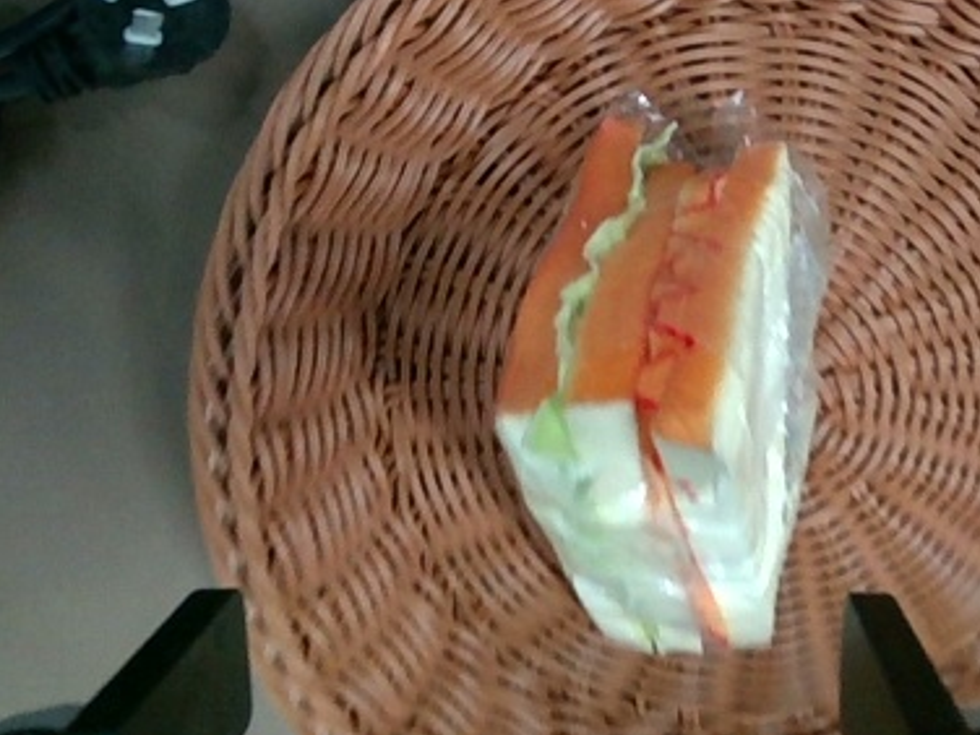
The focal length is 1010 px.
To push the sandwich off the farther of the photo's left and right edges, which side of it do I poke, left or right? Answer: right
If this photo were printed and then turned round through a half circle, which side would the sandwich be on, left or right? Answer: left
